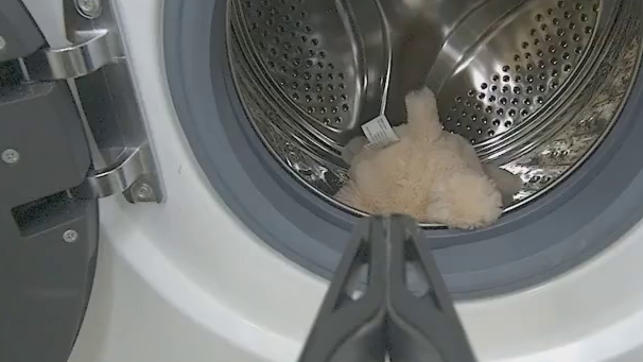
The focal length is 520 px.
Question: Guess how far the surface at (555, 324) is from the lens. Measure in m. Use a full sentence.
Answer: From the viewpoint of this photo, the surface at (555, 324) is 0.38 m away.

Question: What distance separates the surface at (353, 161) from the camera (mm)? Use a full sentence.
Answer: In this image, the depth of the surface at (353, 161) is roughly 524 mm.

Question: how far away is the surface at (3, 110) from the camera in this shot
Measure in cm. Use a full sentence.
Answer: The surface at (3, 110) lies at roughly 28 cm from the camera.

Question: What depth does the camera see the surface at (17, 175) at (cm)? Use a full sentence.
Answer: In this image, the depth of the surface at (17, 175) is roughly 30 cm.

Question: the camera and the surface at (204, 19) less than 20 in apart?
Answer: Yes

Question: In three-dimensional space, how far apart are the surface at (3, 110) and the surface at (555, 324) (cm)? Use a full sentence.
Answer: Going straight from the surface at (3, 110) to the surface at (555, 324) covers 39 cm.

